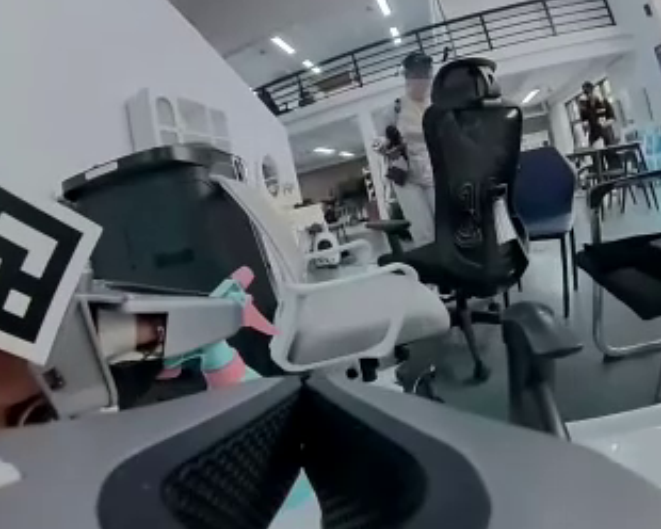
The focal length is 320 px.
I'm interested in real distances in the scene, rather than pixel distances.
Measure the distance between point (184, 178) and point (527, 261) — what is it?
1.211 m

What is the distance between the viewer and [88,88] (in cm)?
162.1

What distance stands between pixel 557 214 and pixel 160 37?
130.56 inches

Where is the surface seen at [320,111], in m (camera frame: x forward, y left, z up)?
(5.614, 0.153, 2.866)

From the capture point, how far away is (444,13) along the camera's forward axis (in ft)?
14.496

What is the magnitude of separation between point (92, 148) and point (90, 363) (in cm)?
227.1

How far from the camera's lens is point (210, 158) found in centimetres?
91.7

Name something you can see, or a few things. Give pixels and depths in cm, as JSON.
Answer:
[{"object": "bottle", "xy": [224, 365], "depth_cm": 25.5}]

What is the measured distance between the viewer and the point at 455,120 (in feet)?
3.100

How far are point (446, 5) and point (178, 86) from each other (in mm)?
4812

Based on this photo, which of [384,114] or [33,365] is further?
[384,114]

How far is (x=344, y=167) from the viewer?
6547 mm

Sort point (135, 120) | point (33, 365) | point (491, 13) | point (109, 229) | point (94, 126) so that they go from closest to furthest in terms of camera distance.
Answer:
1. point (33, 365)
2. point (109, 229)
3. point (94, 126)
4. point (135, 120)
5. point (491, 13)

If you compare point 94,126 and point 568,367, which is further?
point 94,126

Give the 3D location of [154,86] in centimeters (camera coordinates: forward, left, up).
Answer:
(219.4, 147.0, 146.6)

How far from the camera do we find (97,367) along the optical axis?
0.394ft

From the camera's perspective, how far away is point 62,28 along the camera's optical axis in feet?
4.491

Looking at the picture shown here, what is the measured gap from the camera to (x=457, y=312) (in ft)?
4.067
